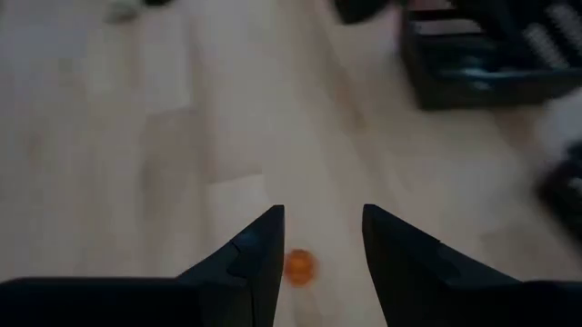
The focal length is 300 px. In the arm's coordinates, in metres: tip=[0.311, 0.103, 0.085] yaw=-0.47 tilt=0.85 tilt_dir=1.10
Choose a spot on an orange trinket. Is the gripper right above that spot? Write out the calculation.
Orange trinket: at (299, 266)
Going straight down, the gripper lands at: (309, 262)
Gap right in the picture ≈ -0.007 m
Gap up in the picture ≈ -0.002 m
Picture right, in the arm's axes = (cos(yaw), sin(yaw)) = (cos(-0.47), sin(-0.47)) = (0.892, -0.453)
Picture up, in the arm's axes = (-sin(yaw), cos(yaw)) = (0.453, 0.892)
Move = gap right × picture right + gap up × picture up = -0.007 × (0.892, -0.453) + (-0.002) × (0.453, 0.892) = (-0.007, 0.001) m
Goal = tip + move = (0.311, 0.103) + (-0.007, 0.001) = (0.304, 0.104) m
Length of the move = √((-0.007)² + 0.001²) = 0.007 m
Lined up (within 0.02 m)? 0.007 < 0.02, so yes
